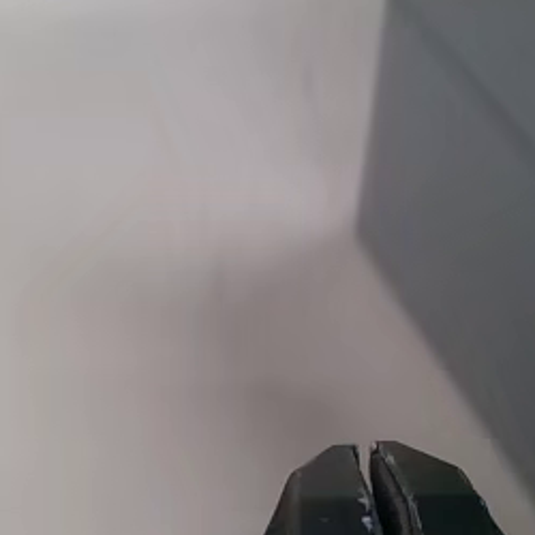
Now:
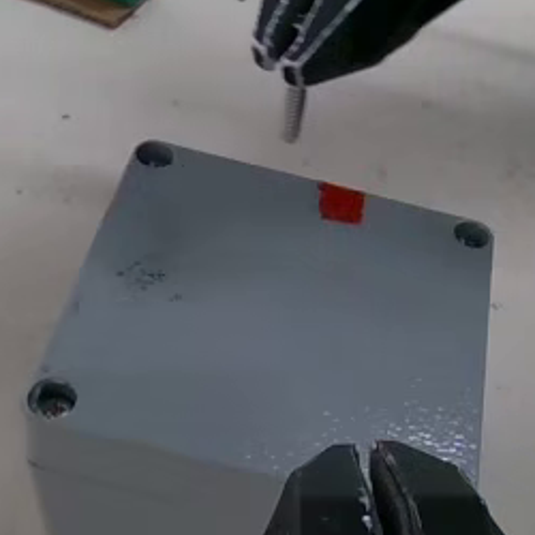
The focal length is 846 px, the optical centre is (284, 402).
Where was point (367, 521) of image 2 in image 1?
on the gripper
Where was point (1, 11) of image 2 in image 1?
out of view
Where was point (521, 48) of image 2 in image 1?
out of view
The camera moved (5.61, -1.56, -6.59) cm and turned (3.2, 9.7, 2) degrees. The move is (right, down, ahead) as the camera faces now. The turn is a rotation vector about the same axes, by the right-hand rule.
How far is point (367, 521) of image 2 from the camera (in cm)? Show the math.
In image 1: it moves with the camera, so can't triangulate
Depth ≈ 7.6 cm
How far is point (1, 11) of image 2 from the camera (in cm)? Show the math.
In image 1: out of view, so can't triangulate
Depth ≈ 26.4 cm
